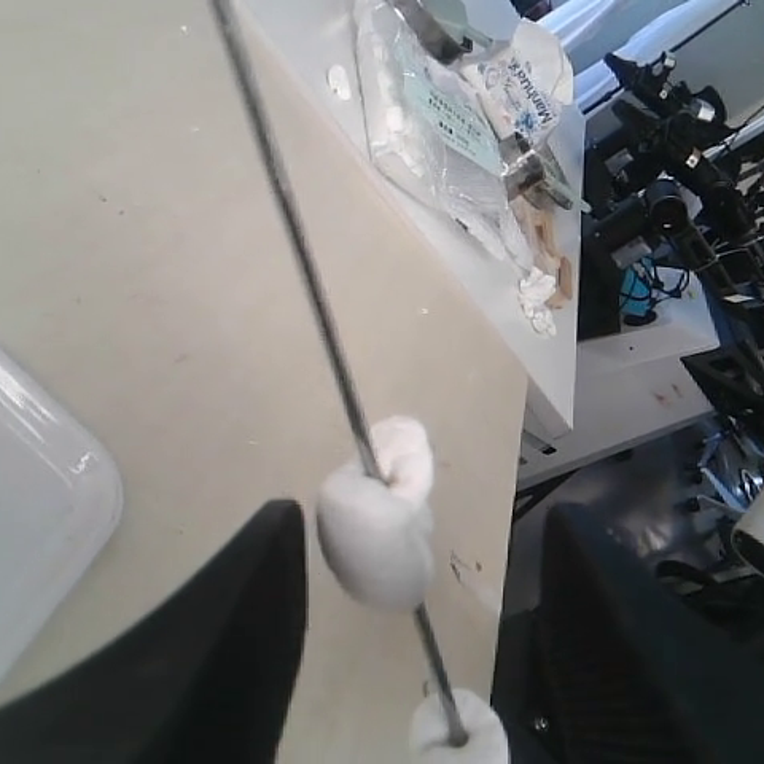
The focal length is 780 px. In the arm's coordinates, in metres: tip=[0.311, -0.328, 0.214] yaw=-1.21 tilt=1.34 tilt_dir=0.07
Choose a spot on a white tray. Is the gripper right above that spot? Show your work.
White tray: pixel (16, 489)
Spot straight below the gripper: left of the picture
Offset right in the picture ≈ 0.012 m
Offset up in the picture ≈ 0.129 m
Picture right, in the arm's axes = (cos(yaw), sin(yaw)) = (cos(-1.21), sin(-1.21)) = (0.353, -0.936)
Picture up, in the arm's axes = (-sin(yaw), cos(yaw)) = (0.936, 0.353)
Move = offset right × picture right + offset up × picture up = 0.012 × (0.353, -0.936) + 0.129 × (0.936, 0.353) = (0.125, 0.034) m
New position = tip + move = (0.311, -0.328) + (0.125, 0.034) = (0.436, -0.294) m
Length of the move = √(0.125² + 0.034²) = 0.130 m
Lined up (within 0.02 m)? 0.130 ≥ 0.02, so no
